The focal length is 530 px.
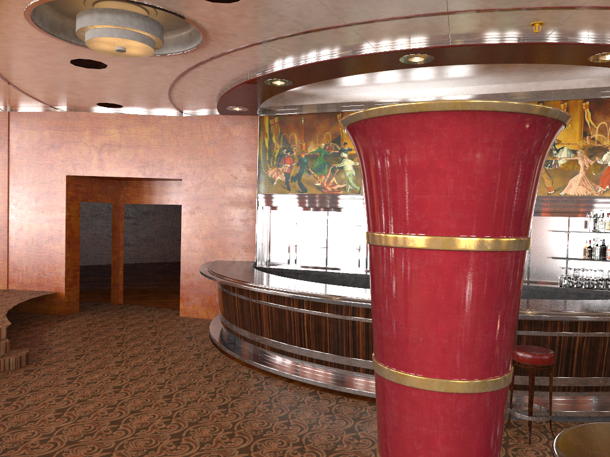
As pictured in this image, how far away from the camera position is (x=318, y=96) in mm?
8592

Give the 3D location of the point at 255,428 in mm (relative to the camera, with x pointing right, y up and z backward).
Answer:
(-425, -1672, -4572)

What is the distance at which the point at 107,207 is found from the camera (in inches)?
734

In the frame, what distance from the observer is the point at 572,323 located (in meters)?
4.99

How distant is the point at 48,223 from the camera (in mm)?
9282

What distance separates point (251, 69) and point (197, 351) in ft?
12.2

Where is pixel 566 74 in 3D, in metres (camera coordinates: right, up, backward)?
(3.45, 2.13, -6.96)

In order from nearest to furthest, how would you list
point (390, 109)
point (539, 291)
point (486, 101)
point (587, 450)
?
point (486, 101), point (390, 109), point (587, 450), point (539, 291)

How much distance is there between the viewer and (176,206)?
66.6 feet

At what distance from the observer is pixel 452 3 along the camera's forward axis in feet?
14.0

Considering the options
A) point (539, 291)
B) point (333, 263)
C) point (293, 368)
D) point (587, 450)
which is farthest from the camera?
point (333, 263)

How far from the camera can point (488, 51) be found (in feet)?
17.3

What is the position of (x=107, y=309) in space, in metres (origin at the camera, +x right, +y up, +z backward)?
(-3.72, -1.38, -9.94)

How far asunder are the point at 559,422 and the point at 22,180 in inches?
355

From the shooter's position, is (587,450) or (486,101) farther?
(587,450)

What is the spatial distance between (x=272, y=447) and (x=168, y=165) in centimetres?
630

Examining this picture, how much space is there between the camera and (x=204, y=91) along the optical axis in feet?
25.0

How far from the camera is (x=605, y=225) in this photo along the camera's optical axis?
7095 millimetres

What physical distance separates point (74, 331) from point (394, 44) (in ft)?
20.3

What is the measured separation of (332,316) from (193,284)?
14.3 feet

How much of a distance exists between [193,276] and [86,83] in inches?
143

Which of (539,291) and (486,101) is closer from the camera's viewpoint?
(486,101)

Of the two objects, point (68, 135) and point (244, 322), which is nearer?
point (244, 322)
